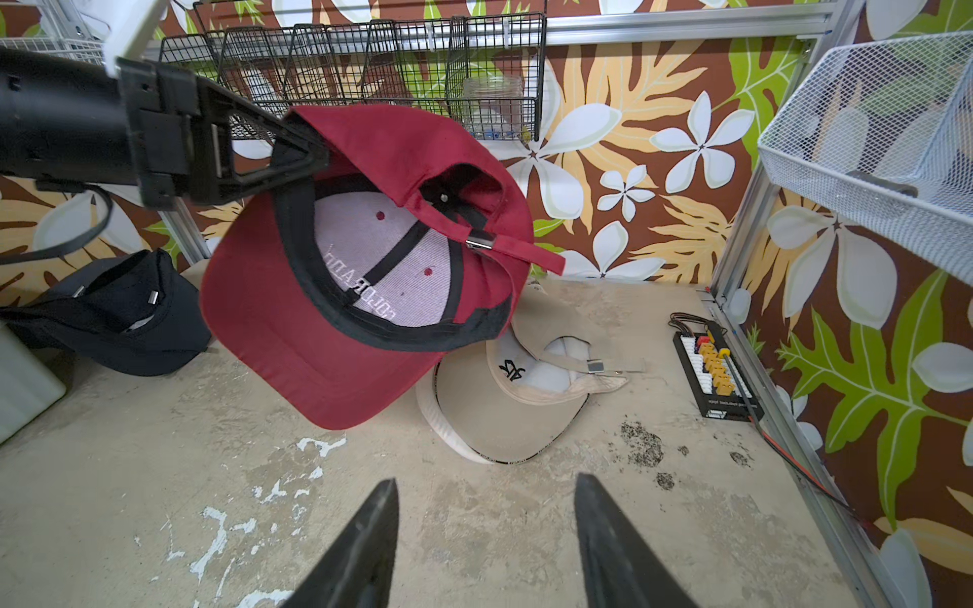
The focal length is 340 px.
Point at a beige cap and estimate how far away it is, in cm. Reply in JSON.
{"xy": [511, 400], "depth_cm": 43.3}
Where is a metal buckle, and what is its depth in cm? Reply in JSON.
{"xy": [481, 239], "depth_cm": 26.7}
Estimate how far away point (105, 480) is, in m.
0.41
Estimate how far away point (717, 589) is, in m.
0.31
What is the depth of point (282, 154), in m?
0.23
